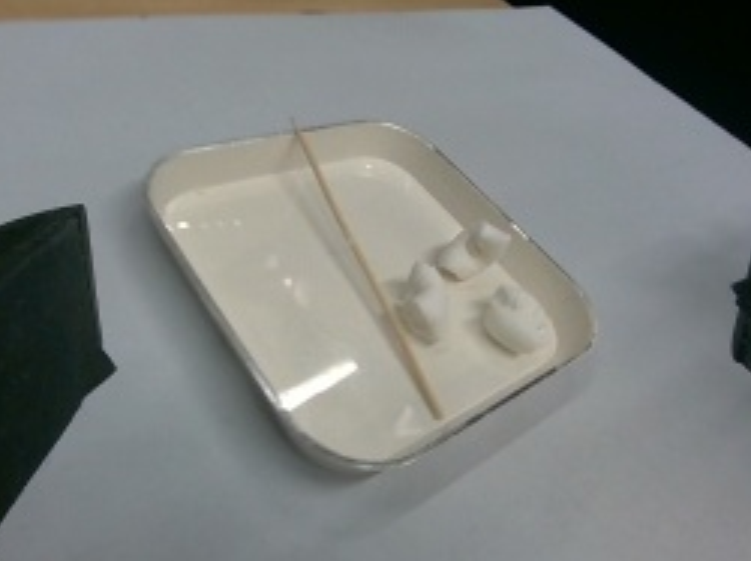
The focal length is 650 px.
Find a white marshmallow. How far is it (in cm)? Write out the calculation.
Position in the image: (515, 319)
Edge pixels: (494, 299), (540, 346)
Apparent size = sqrt((540 - 494)**2 + (346 - 299)**2) = 66 px
True size ~ 2.6 cm
Depth = focal length * true size / apparent size = 650 * 2.6 / 66 = 25.6 cm
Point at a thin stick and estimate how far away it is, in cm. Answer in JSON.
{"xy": [352, 244], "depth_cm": 27.7}
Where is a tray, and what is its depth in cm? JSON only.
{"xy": [241, 214], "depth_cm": 27.4}
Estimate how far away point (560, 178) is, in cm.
38.2
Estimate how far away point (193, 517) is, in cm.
18.1
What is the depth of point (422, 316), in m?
0.245
